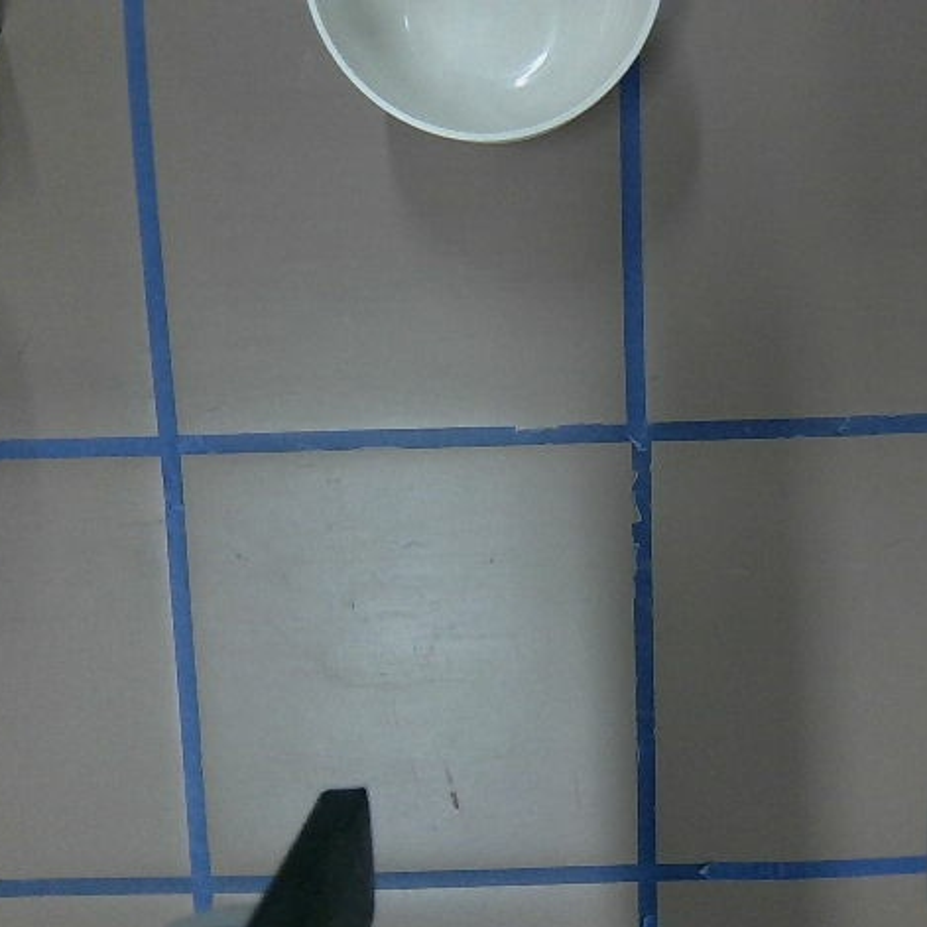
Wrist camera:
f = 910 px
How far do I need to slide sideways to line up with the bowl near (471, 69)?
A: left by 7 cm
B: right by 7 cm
A
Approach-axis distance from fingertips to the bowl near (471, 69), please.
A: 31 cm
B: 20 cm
A
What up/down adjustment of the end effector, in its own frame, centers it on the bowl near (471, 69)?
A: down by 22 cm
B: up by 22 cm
B
